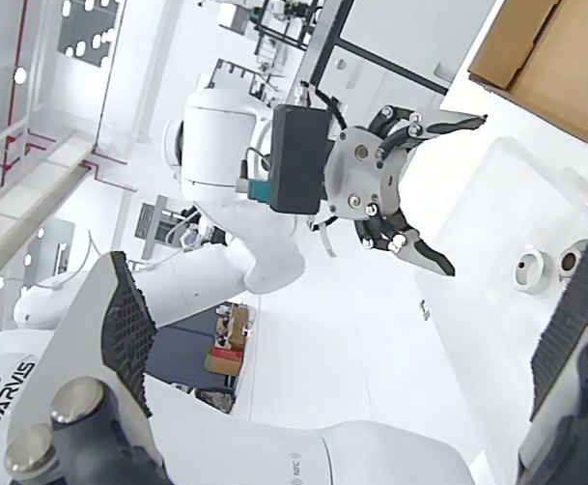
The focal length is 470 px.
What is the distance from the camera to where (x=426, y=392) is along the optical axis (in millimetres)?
1969

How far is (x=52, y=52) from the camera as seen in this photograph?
6187 mm

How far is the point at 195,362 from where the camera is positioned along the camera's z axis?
5479 millimetres

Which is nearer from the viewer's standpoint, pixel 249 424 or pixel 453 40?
pixel 249 424

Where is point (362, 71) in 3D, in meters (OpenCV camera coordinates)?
(0.148, -0.399, 1.072)

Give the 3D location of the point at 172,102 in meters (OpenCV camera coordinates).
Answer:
(-1.629, -1.812, 6.332)

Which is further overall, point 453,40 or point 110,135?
point 110,135

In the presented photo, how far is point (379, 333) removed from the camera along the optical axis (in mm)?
2610

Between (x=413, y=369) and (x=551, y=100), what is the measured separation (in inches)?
70.96

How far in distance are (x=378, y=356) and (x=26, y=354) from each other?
7.391ft

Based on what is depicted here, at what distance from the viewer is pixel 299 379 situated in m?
3.65

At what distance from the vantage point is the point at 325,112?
10.87 inches

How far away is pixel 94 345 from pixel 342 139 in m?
0.29

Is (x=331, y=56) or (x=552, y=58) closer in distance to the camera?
(x=552, y=58)

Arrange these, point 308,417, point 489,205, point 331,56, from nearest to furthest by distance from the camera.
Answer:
point 489,205, point 331,56, point 308,417

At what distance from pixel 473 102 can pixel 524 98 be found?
0.15 meters

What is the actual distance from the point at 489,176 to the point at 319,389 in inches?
116.22

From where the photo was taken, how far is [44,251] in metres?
6.66

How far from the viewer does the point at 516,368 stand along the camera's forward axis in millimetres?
472

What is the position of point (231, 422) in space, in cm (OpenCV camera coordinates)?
(-7.4, 20.4, 54.2)

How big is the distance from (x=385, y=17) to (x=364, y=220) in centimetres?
81.6

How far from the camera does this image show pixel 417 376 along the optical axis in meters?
2.08

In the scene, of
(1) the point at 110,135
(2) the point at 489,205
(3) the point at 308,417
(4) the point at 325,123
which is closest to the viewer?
(4) the point at 325,123
